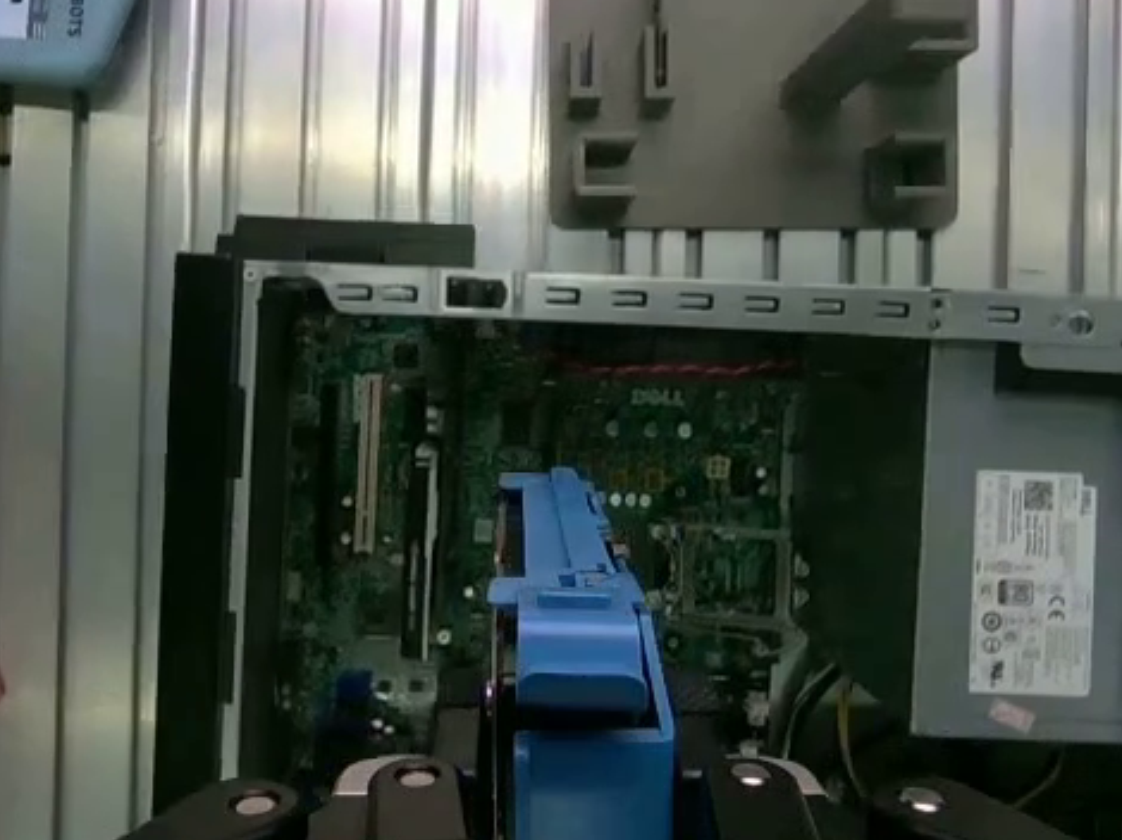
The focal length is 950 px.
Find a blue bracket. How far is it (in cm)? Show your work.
Location: (593, 769)
Edges: (520, 697), (663, 685)
Size in pixels = sqrt((663 - 520)^2 + (697 - 685)^2) = 144 px
Actual size: about 2.0 cm
Depth = focal length * actual size / size in pixels = 950 * 2.0 / 144 = 13.2 cm
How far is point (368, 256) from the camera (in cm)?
34.0
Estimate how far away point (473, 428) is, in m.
0.470
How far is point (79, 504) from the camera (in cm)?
49.0
